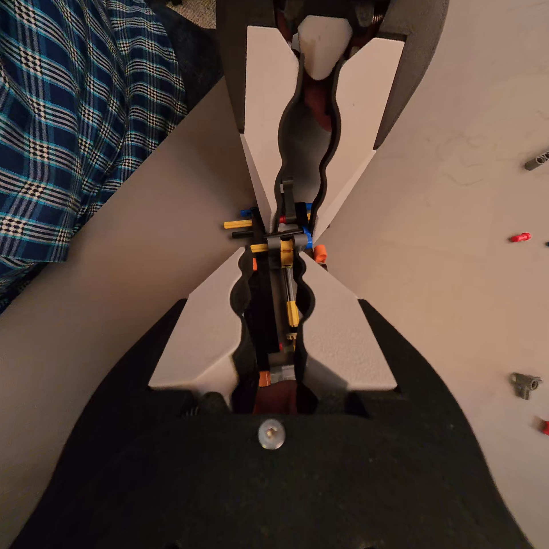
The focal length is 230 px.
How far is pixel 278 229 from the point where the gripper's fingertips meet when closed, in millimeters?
15

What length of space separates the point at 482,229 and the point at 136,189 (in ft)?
0.880

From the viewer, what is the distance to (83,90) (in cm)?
14.2

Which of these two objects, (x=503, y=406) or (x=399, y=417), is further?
(x=503, y=406)

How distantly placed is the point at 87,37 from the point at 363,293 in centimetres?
24.5

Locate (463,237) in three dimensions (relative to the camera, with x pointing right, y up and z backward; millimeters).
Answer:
(143, 28, -175)

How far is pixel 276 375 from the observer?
0.148 metres

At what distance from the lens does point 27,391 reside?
6.05 inches

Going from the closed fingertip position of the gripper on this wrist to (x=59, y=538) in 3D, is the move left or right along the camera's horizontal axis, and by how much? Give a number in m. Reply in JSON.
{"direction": "left", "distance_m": 0.035}

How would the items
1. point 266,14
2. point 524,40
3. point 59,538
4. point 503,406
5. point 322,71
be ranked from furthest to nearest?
point 524,40 → point 503,406 → point 322,71 → point 266,14 → point 59,538

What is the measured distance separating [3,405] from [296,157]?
10.57 inches

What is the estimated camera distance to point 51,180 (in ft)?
0.387

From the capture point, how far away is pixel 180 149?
18.5cm

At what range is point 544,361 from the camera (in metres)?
0.159

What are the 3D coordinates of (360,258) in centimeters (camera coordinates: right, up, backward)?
(6.5, 1.2, -17.2)

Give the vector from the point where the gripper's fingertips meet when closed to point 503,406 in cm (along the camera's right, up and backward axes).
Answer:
(15.3, -10.3, -0.2)

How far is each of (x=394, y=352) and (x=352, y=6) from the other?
0.135 m

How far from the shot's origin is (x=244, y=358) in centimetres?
7.2

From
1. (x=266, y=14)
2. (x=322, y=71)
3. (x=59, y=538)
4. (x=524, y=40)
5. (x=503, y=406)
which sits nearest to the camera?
(x=59, y=538)

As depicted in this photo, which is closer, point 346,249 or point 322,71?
point 322,71

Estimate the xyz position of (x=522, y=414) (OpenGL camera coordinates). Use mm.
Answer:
(165, -93, -154)

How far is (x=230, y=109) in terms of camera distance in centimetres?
19.2

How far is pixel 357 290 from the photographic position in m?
0.168

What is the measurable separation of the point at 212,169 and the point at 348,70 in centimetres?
11.5

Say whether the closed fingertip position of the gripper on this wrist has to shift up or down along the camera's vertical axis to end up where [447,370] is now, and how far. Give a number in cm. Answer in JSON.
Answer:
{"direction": "down", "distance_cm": 8.1}

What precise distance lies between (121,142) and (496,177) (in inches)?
11.81

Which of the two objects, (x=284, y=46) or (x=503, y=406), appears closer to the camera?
(x=284, y=46)
